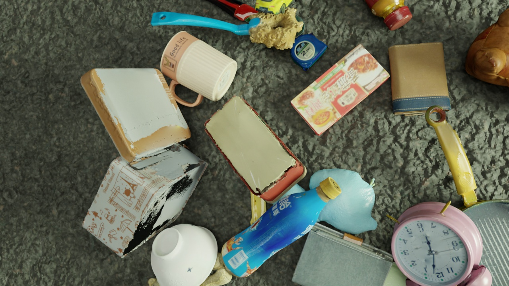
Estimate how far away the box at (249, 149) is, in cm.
58.0
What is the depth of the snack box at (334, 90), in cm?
61.6
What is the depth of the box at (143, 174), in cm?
55.5
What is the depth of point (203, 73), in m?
0.592
